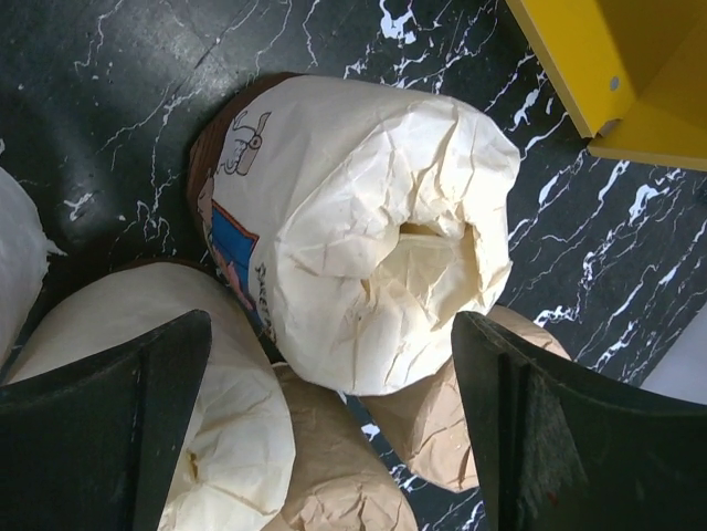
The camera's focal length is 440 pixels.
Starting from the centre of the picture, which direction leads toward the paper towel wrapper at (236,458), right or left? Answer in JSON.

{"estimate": "left"}

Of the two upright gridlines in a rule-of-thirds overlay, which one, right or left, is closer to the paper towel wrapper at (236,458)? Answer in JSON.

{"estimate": "left"}

